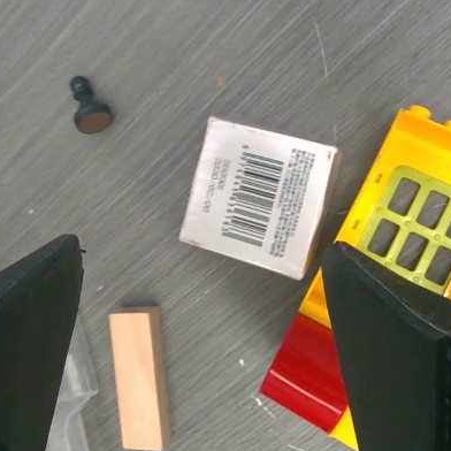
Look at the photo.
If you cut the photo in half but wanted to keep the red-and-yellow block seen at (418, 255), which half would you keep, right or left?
right

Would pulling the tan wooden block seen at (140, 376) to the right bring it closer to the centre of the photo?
yes

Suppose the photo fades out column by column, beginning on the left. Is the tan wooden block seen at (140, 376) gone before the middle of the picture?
yes

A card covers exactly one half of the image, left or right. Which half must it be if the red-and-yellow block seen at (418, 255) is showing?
left

